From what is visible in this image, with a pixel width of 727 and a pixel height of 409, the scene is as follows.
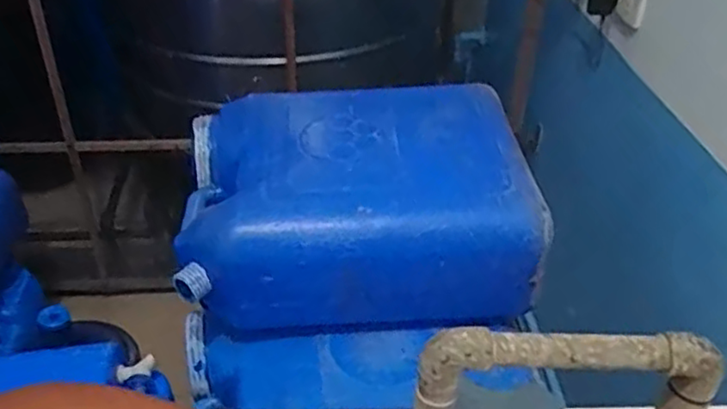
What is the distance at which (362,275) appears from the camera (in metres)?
0.759

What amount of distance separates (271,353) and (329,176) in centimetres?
22.9

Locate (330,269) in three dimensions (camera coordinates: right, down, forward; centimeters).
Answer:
(-3.6, 7.0, 75.1)

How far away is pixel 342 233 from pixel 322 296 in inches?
3.21

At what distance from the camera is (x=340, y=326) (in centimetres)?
80.1

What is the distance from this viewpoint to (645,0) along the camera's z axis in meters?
1.153

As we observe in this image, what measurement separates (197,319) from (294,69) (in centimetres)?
92.0

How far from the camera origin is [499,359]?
438 millimetres

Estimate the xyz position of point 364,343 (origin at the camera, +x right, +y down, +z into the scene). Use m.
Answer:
(0.001, 0.163, 0.812)

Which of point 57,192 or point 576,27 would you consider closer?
point 576,27

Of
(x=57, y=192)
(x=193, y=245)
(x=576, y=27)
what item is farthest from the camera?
(x=57, y=192)

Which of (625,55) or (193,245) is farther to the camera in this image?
(625,55)

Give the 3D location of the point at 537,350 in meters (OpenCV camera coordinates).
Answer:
(0.109, 0.092, 0.441)

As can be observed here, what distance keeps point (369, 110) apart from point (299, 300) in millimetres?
268

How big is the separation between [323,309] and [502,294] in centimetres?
20.0

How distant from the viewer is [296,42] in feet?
5.576

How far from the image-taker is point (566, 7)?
1484 millimetres

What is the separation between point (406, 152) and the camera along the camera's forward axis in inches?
32.64

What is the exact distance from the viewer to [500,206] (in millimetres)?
750

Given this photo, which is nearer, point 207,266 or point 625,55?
point 207,266

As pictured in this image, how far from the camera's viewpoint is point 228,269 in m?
0.751

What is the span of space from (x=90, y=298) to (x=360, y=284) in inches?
51.15

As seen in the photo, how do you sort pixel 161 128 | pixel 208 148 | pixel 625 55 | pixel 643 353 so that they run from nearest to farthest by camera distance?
pixel 643 353 < pixel 208 148 < pixel 625 55 < pixel 161 128
